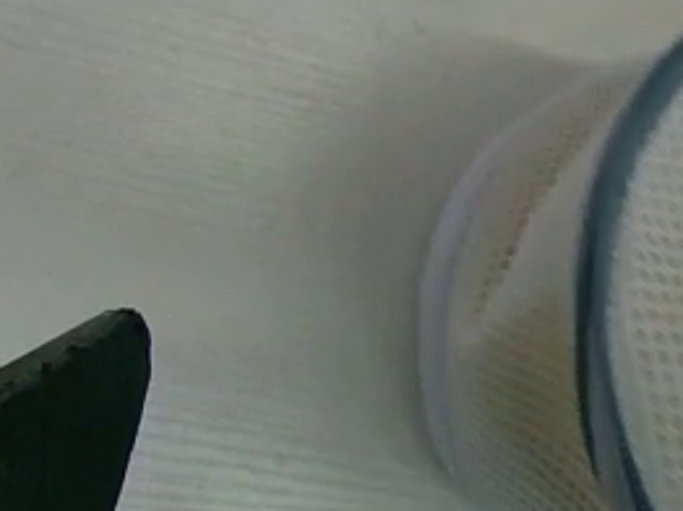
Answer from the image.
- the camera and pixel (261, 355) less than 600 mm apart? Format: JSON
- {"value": true}
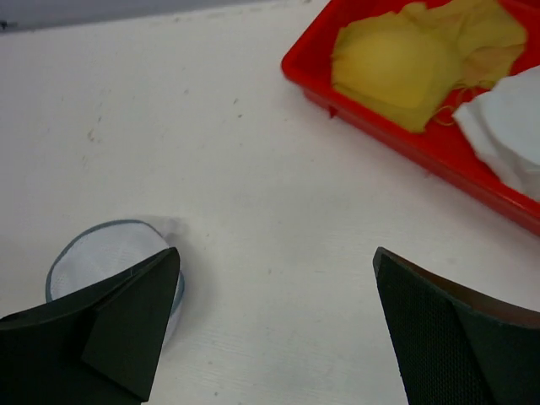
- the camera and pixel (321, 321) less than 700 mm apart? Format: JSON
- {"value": true}
